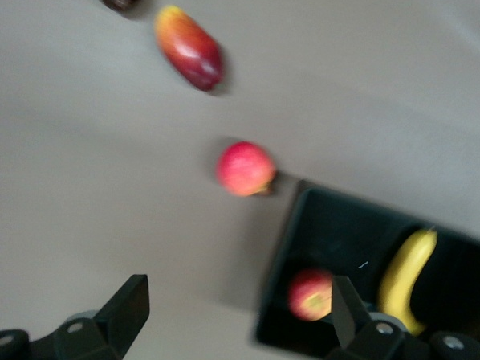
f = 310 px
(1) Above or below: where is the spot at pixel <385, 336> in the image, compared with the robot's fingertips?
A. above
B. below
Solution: B
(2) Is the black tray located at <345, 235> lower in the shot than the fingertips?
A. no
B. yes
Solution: A
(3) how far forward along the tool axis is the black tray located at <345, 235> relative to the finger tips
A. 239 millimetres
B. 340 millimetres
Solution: B
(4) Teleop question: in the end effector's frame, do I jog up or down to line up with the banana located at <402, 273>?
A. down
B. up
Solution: A
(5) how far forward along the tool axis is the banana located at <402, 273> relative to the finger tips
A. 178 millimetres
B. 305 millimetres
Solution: B
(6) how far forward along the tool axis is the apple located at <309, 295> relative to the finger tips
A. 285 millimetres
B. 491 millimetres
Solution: A
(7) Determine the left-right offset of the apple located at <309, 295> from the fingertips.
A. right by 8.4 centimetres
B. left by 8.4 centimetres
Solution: A
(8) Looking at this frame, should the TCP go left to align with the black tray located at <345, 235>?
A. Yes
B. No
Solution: B
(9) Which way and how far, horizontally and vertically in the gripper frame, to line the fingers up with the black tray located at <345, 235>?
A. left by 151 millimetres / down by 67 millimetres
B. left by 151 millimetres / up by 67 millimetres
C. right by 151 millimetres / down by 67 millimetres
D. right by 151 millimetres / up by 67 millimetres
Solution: C
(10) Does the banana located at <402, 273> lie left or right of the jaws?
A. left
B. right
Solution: B
